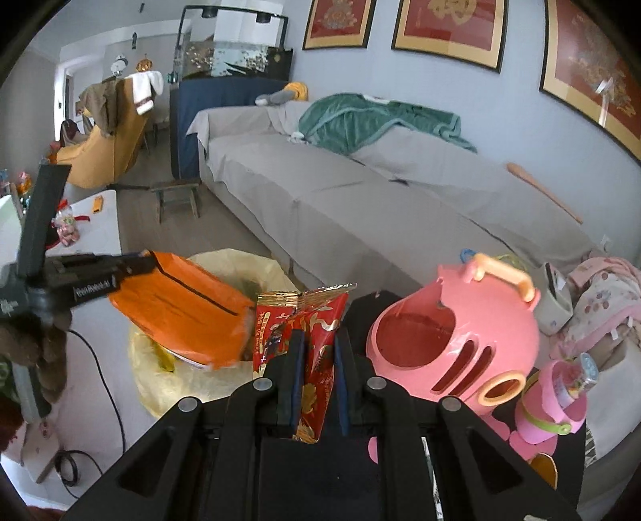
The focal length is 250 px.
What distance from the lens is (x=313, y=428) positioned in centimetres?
9.4

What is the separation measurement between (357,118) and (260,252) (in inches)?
36.22

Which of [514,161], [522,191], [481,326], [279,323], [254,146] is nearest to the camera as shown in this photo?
[279,323]

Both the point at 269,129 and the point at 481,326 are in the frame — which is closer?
the point at 481,326

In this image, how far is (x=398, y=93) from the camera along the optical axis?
3.762ft

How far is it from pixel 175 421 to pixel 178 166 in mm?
2060

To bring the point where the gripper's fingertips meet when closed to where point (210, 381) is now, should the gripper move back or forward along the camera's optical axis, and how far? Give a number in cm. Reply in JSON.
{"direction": "forward", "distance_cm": 7.4}

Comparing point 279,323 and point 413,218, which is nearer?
point 279,323

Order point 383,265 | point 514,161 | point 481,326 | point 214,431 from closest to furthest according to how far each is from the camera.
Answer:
1. point 214,431
2. point 481,326
3. point 383,265
4. point 514,161

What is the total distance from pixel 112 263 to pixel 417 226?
80.6cm

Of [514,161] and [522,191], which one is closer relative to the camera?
[522,191]

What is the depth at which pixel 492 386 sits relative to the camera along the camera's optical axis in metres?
0.18

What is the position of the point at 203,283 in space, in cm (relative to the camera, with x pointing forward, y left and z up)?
(23.4, 11.9, -1.1)

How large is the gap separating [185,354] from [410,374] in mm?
215

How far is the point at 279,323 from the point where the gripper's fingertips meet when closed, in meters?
0.03

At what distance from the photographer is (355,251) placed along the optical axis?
0.70m

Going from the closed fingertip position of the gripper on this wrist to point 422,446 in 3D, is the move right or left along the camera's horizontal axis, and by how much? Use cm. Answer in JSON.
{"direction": "right", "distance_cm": 2.5}

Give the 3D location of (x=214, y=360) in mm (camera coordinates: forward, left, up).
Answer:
(197, 93, -79)

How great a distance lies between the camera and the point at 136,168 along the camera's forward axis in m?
2.01

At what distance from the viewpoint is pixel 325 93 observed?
5.003ft

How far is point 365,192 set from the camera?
3.074 ft

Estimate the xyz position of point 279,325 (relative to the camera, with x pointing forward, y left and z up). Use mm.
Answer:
(141, 23, -31)

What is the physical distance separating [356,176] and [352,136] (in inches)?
14.20

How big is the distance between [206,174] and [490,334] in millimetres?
1781

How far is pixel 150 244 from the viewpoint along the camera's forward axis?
1.13m

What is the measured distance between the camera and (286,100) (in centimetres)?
155.6

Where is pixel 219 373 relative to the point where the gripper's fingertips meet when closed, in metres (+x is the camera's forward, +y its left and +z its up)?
(0.079, 0.096, -0.060)
